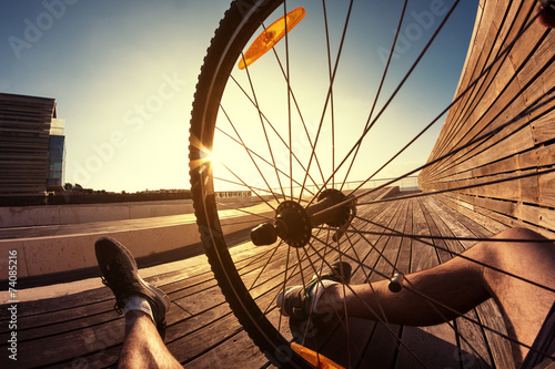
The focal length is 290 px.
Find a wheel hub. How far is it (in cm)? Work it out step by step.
Position in the image: (303, 219)
Endpoints: (251, 239), (350, 203)
Size in the image = √((350 − 251)² + (239 − 203)²) = 105 px
Real size ≈ 10.5 cm
Distance = focal length × real size / size in the image = 290 × 10.5 / 105 = 29.0 cm
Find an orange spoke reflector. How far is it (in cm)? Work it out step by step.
Position in the image: (271, 37)
Endpoints: (239, 67), (303, 8)
Size in the image = √((303 − 239)² + (67 − 8)²) = 87 px
Real size ≈ 9.4 cm
Distance = focal length × real size / size in the image = 290 × 9.4 / 87 = 31.3 cm
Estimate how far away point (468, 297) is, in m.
0.280
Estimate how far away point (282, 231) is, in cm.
28.3
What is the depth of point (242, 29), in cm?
29.3
